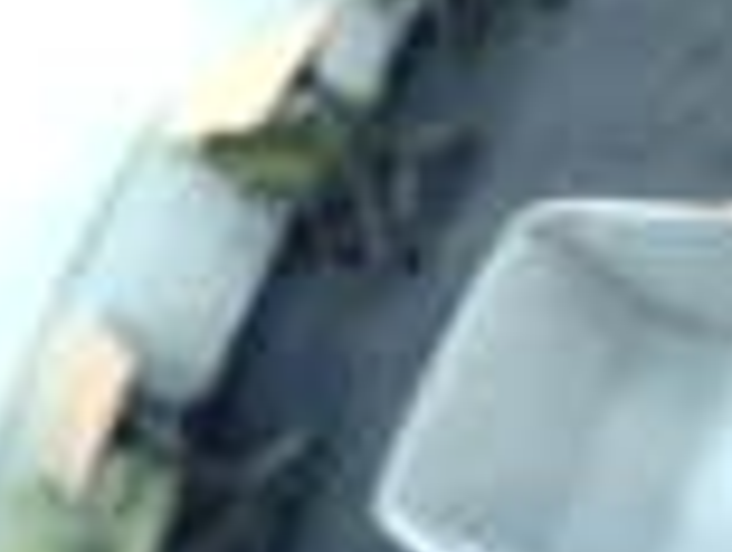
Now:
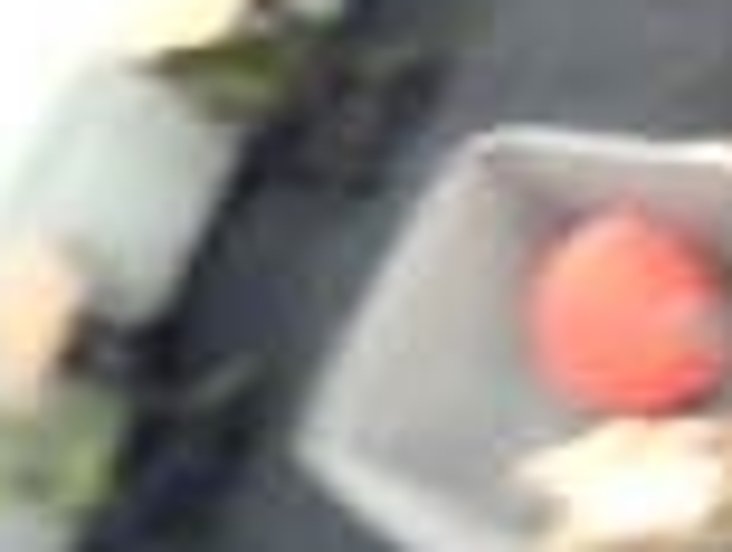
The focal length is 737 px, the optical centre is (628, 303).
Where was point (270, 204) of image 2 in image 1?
[314, 283]
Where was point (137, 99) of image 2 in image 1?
[184, 182]
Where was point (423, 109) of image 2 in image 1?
[462, 186]
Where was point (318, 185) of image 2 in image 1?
[360, 263]
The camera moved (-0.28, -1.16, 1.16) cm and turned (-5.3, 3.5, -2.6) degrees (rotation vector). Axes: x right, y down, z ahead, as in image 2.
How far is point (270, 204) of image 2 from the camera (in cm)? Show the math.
Match in image 1: (314, 283)
Lens distortion: too large to triangulate
Depth by eye: about 226.2 cm
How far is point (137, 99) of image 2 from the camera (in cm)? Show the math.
Match in image 1: (184, 182)
Lens distortion: too large to triangulate
Depth by eye: about 208.5 cm
